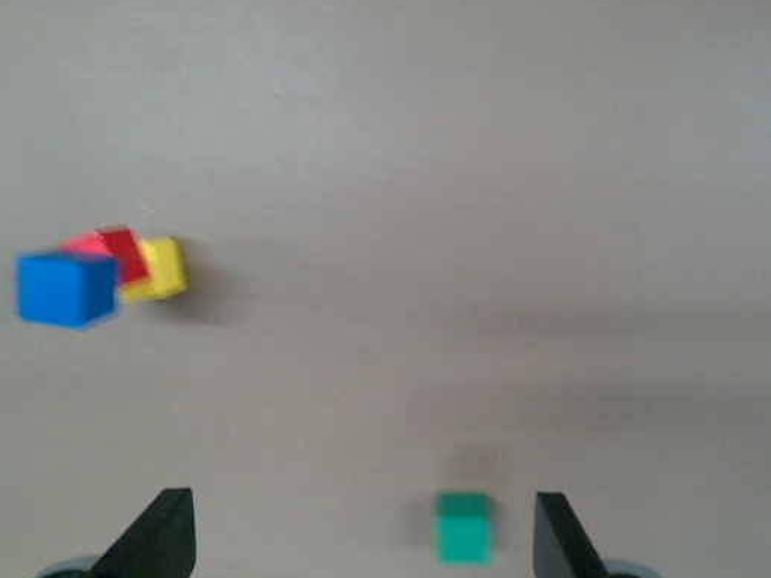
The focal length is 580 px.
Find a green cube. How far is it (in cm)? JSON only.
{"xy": [461, 526], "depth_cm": 53.4}
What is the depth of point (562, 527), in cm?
12.7
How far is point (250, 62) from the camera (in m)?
0.52
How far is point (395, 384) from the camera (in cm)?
57.1
